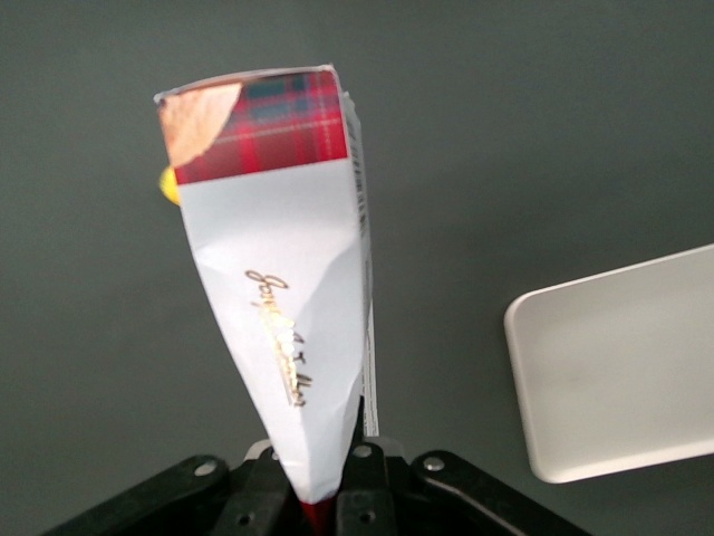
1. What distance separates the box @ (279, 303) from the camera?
about 0.094 m
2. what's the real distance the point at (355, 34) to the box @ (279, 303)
about 0.405 m
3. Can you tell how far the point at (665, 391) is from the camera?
about 0.528 m
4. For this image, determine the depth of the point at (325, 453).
about 0.099 m
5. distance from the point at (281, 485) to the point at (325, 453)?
about 0.013 m
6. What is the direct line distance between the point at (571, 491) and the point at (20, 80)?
about 0.796 m
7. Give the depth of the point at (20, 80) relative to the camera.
about 0.424 m
